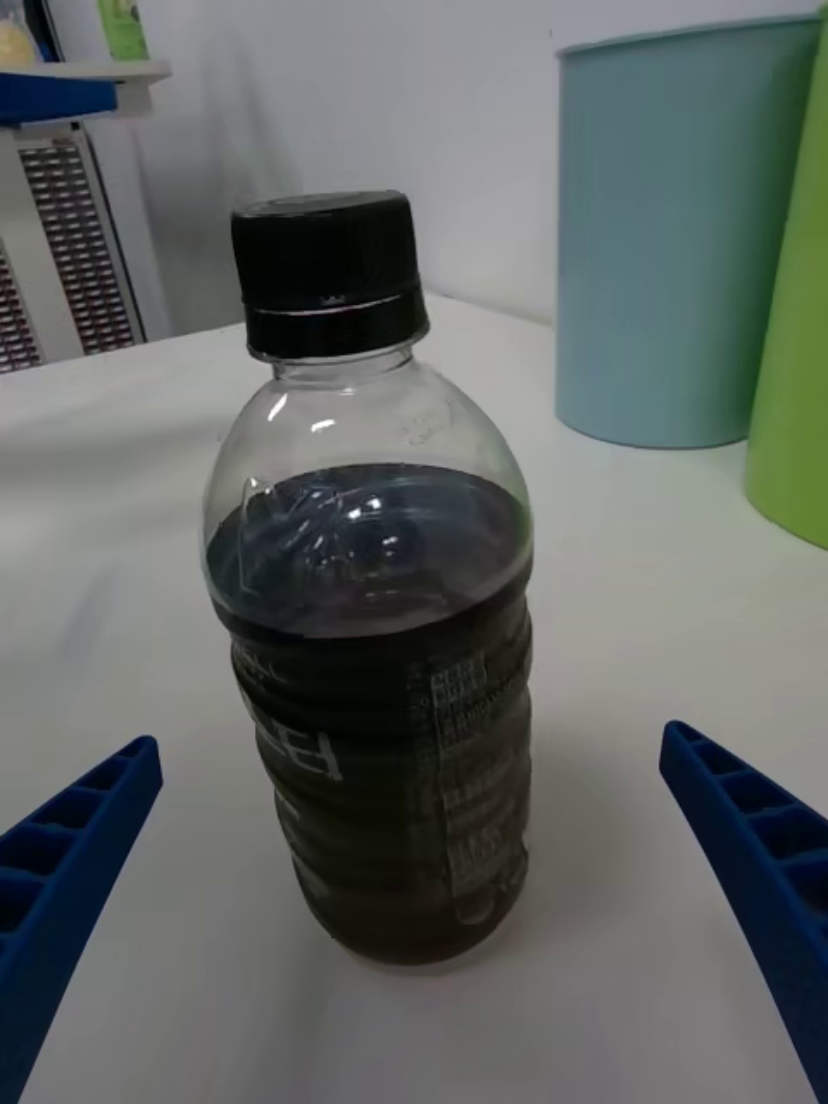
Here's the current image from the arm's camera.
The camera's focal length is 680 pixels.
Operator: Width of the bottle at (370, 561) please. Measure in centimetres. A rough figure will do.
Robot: 6 centimetres, roughly.
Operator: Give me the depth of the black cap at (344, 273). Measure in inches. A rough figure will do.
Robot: 4 inches.
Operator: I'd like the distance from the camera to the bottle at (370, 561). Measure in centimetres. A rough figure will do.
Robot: That's 12 centimetres.
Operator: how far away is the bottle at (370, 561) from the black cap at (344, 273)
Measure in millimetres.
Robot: They're about 46 millimetres apart.
